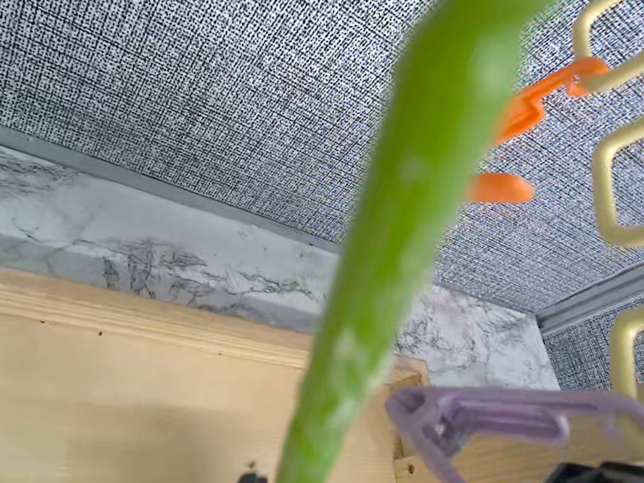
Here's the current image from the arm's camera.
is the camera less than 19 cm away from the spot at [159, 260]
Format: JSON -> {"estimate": false}
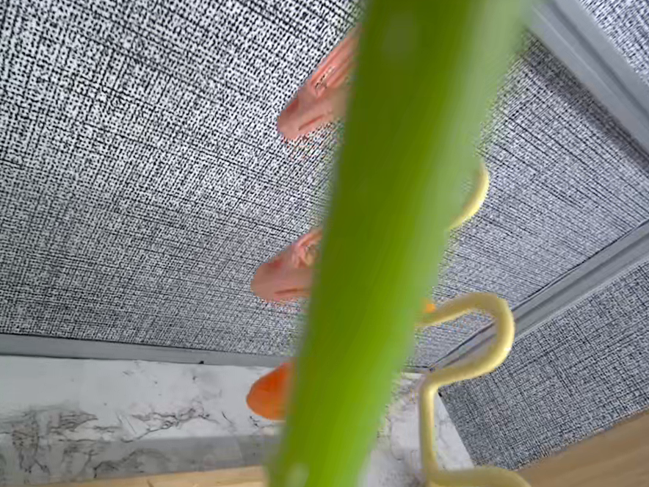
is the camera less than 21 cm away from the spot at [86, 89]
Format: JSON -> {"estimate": false}
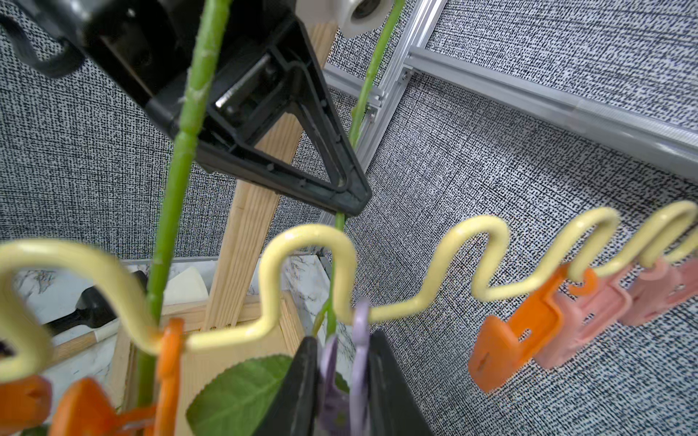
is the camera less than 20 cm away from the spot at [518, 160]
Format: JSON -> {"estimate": false}
